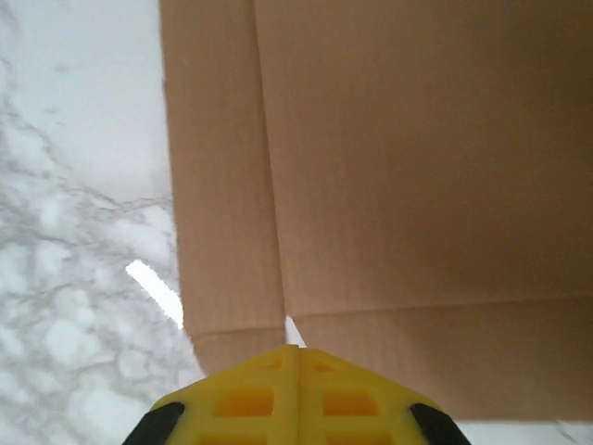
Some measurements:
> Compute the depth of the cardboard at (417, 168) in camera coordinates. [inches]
around 6.7 in
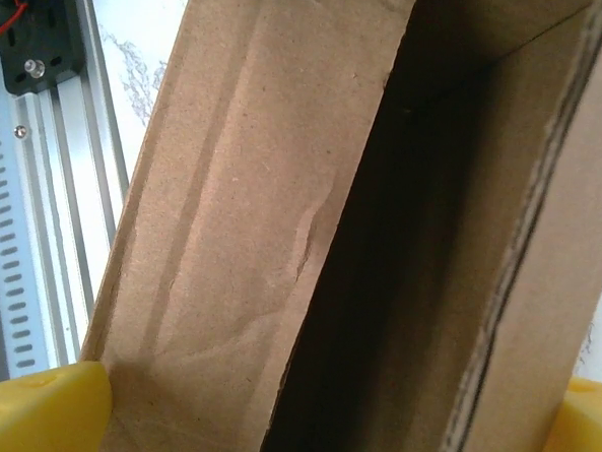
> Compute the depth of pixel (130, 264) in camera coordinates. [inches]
around 3.5 in
